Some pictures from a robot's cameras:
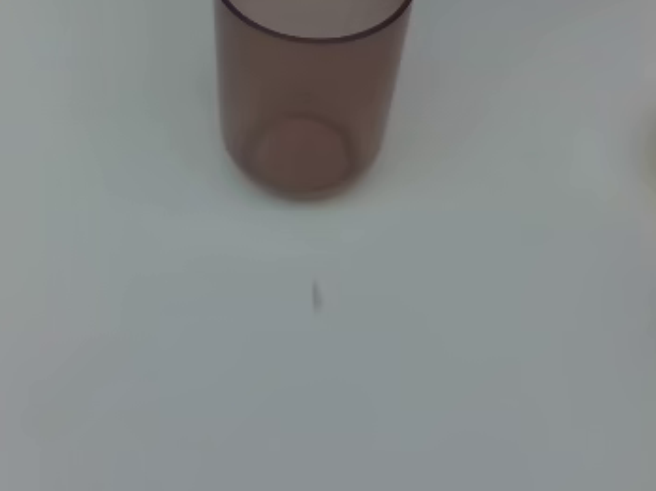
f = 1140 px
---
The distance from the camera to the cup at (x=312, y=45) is 35.2 centimetres.
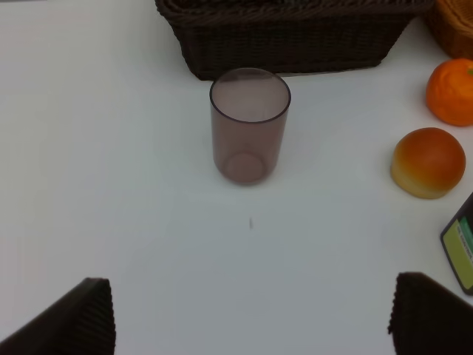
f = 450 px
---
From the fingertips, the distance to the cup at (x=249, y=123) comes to 23.9 centimetres.
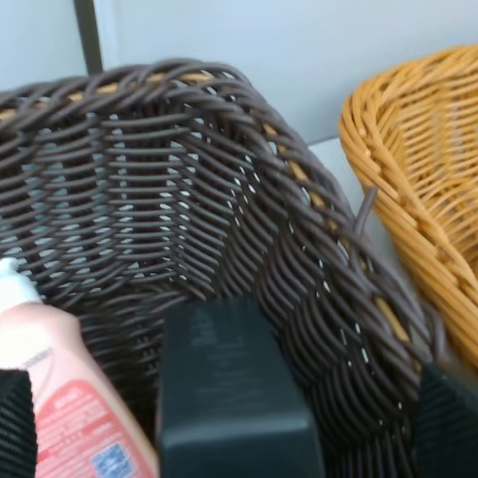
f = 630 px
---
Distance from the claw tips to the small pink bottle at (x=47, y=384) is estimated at 9.2 centimetres.
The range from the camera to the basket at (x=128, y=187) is 23.4 centimetres.
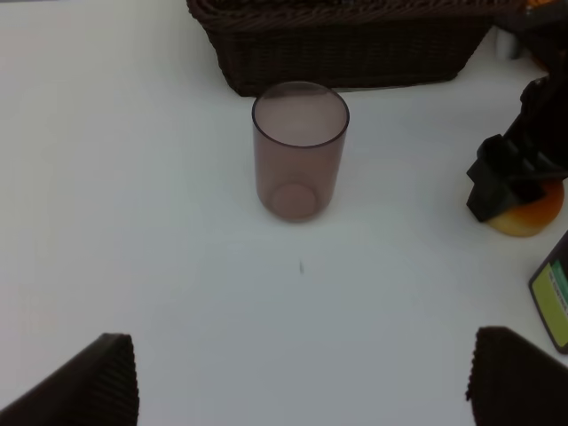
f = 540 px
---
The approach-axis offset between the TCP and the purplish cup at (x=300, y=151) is 24.0 centimetres.
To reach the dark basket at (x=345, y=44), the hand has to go right.
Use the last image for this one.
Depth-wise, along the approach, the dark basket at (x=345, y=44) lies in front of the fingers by 39.7 centimetres.
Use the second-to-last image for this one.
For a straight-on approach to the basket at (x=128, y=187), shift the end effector 3.2 centimetres to the left and 0.0 centimetres up.
